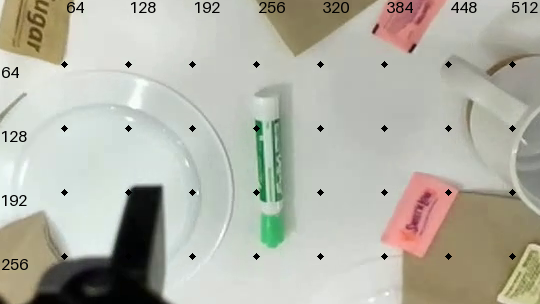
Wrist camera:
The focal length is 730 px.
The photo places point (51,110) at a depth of 52.7 cm.
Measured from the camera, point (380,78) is 54.1 cm away.
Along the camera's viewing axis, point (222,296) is 59.0 cm out.
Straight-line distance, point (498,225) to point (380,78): 15.2 cm.
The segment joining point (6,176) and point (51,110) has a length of 6.3 cm.
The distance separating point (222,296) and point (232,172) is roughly 10.7 cm.
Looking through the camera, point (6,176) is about 53.9 cm away.
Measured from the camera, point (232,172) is 55.5 cm away.
